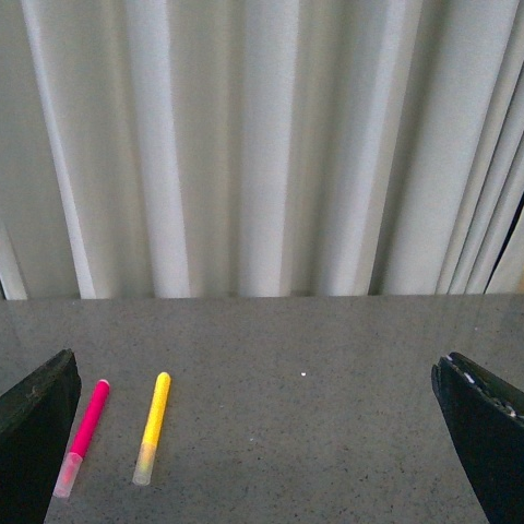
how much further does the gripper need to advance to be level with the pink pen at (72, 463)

Close to 17.8 cm.

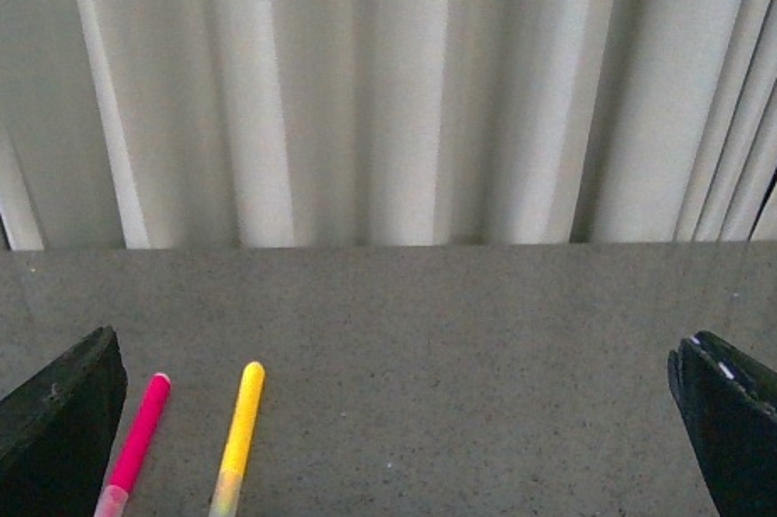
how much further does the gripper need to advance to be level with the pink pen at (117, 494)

Close to 18.3 cm.

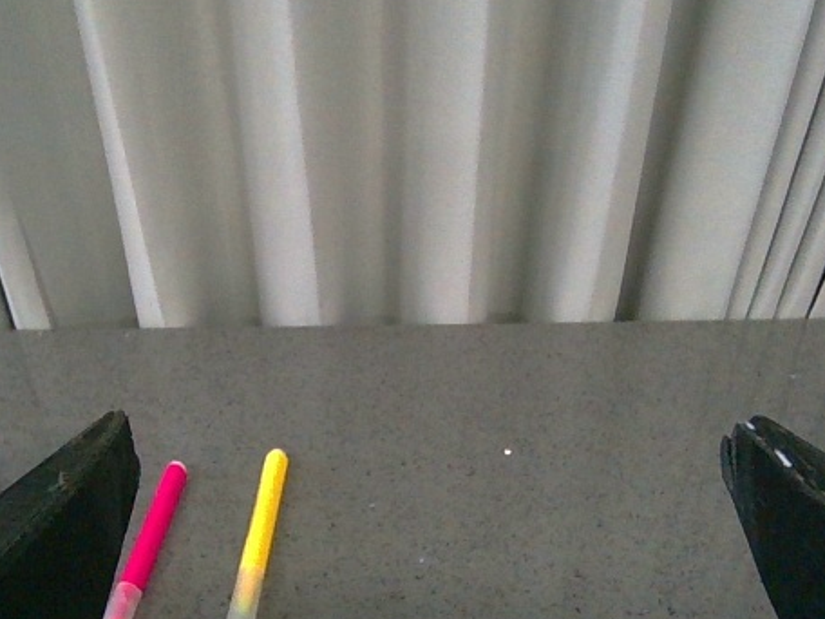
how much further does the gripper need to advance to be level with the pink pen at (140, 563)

Close to 19.8 cm.

